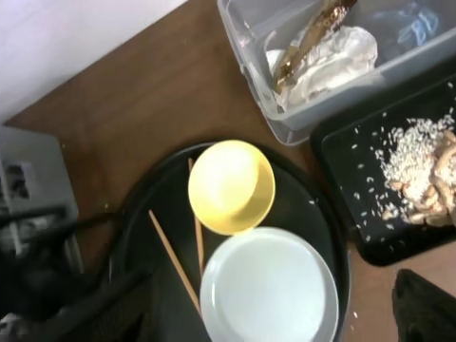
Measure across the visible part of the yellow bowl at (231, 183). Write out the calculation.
True size ≈ 12.2 cm
Opposite edges: (231, 141), (231, 234)
Size in pixels = 234 - 141 = 93 px
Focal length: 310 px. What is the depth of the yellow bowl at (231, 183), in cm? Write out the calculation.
Distance = focal length · true size / size in pixels = 310 · 12.2 / 93 = 40.7 cm
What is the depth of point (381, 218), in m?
0.387
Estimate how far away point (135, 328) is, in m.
0.084
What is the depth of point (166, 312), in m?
0.452
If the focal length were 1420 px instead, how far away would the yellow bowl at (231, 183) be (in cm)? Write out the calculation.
Distance = focal length · true size / size in pixels = 1420 · 12.2 / 93 = 186.3 cm
